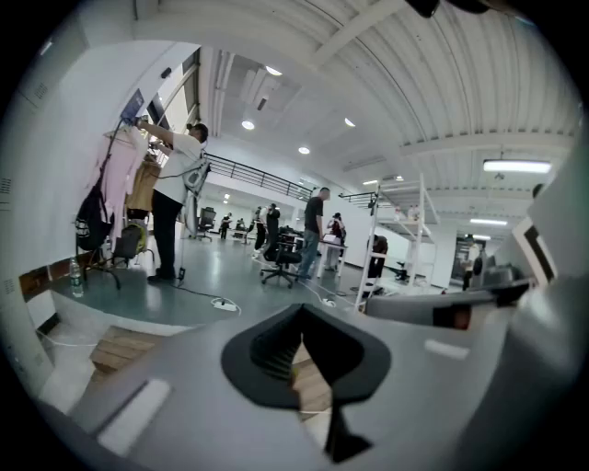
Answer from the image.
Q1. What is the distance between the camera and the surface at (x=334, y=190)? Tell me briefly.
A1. Estimated at 13.1 ft.

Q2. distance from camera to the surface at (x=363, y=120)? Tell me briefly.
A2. Estimated at 5.9 ft.

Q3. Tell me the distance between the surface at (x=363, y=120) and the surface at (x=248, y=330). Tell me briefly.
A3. About 9.4 ft, straight-line.

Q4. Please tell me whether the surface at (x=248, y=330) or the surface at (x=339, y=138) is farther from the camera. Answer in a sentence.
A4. The surface at (x=339, y=138) lies farther out.

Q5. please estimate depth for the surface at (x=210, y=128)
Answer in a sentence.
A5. I'd say 7.9 ft.

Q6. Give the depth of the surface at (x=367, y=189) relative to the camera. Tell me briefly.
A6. About 12.7 ft from the camera.

